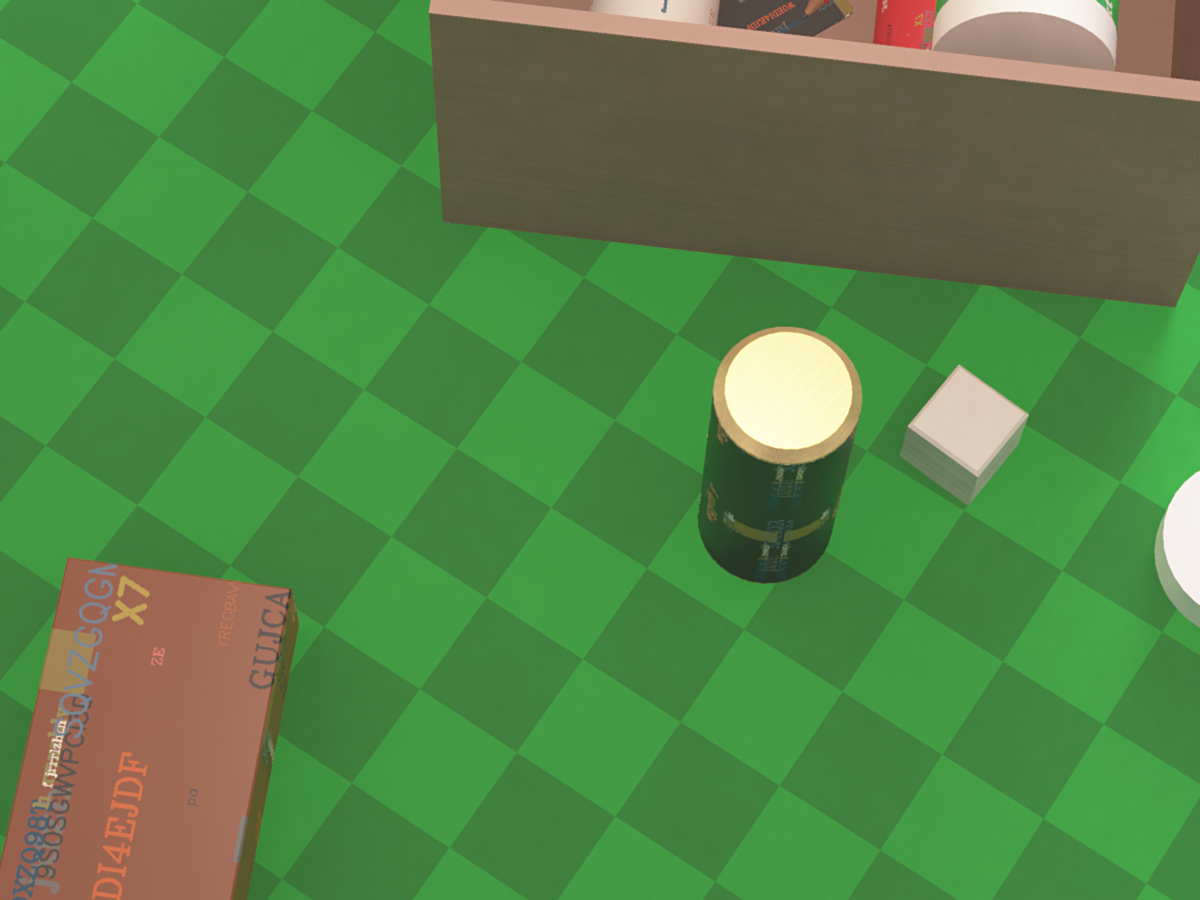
Give me the range from the camera to the spot at pixel (921, 29).
A: 1.76 meters
B: 1.26 meters
B: 1.26 meters
How far is the spot at pixel (641, 776) from the can @ (777, 453)?
A: 0.10 meters
B: 0.16 meters
B: 0.16 meters
Please give distance of the block @ (963, 435) from the spot at pixel (892, 446).
A: 0.06 meters
B: 0.04 meters
B: 0.04 meters
So how far is the spot at pixel (1065, 753) from the spot at pixel (1181, 893)?
A: 0.14 meters
B: 0.07 meters
B: 0.07 meters
